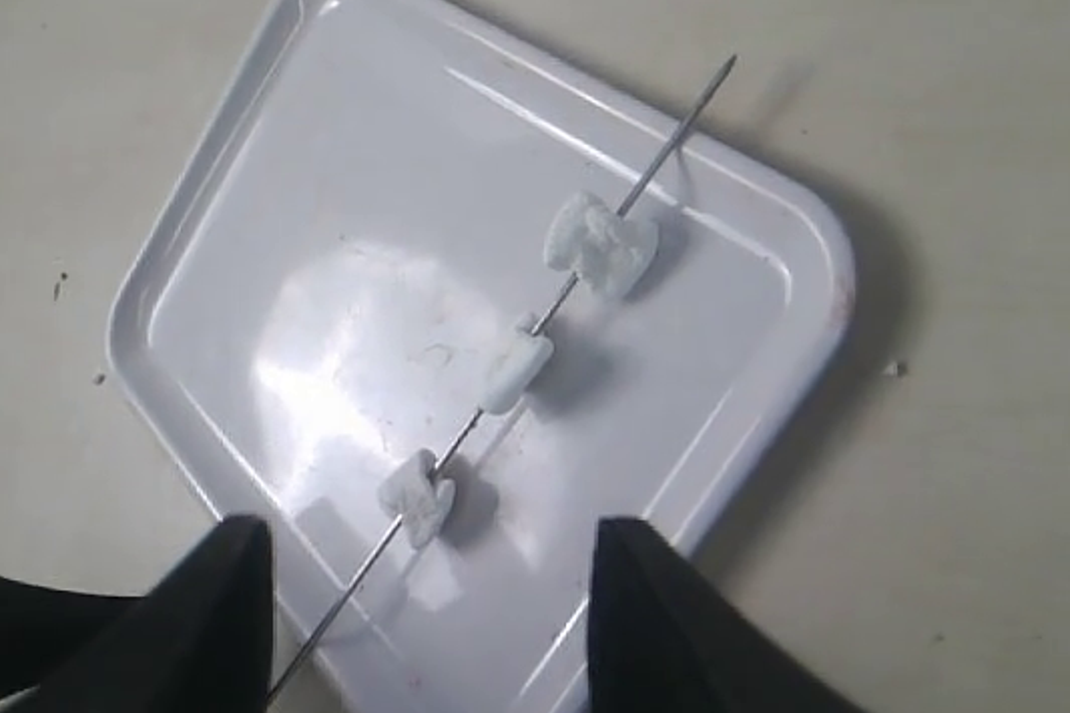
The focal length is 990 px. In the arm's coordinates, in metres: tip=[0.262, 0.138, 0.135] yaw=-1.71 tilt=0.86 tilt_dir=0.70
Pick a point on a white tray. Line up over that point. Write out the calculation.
White tray: at (336, 264)
Spot straight below the gripper: (842, 552)
Offset right in the picture ≈ -0.169 m
Offset up in the picture ≈ 0.091 m
Picture right, in the arm's axes = (cos(yaw), sin(yaw)) = (cos(-1.71), sin(-1.71)) = (-0.139, -0.990)
Picture up, in the arm's axes = (-sin(yaw), cos(yaw)) = (0.990, -0.139)
Move = offset right * picture right + offset up * picture up = -0.169 * (-0.139, -0.990) + 0.091 * (0.990, -0.139) = (0.114, 0.155) m
Goal = tip + move = (0.262, 0.138) + (0.114, 0.155) = (0.376, 0.293) m
Distance to move = sqrt(0.114^2 + 0.155^2) = 0.192 m
Already lined up (within 0.02 m)? 0.192 >= 0.02, so no
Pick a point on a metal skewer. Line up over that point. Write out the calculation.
Metal skewer: at (685, 129)
Spot straight below the gripper: (842, 552)
Offset right in the picture ≈ -0.035 m
Offset up in the picture ≈ 0.110 m
Picture right, in the arm's axes = (cos(yaw), sin(yaw)) = (cos(-1.71), sin(-1.71)) = (-0.139, -0.990)
Picture up, in the arm's axes = (-sin(yaw), cos(yaw)) = (0.990, -0.139)
Move = offset right * picture right + offset up * picture up = -0.035 * (-0.139, -0.990) + 0.110 * (0.990, -0.139) = (0.114, 0.019) m
Goal = tip + move = (0.262, 0.138) + (0.114, 0.019) = (0.376, 0.157) m
Distance to move = sqrt(0.114^2 + 0.019^2) = 0.116 m
Already lined up (within 0.02 m)? 0.116 >= 0.02, so no
